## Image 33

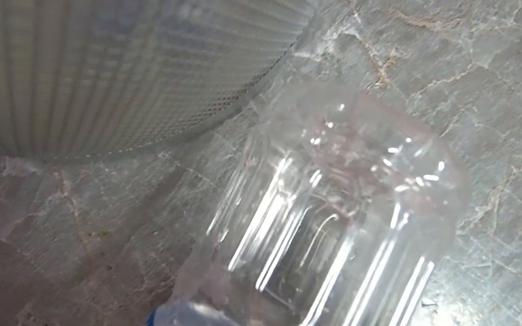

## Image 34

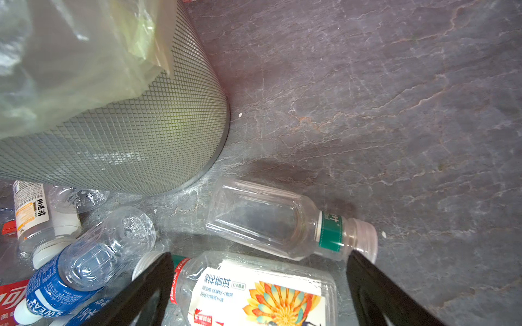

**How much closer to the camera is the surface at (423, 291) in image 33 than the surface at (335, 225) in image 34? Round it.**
0.04 m

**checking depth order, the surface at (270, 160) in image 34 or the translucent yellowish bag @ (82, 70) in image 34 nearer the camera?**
the translucent yellowish bag @ (82, 70) in image 34

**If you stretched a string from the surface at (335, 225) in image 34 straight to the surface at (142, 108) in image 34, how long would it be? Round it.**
0.19 m

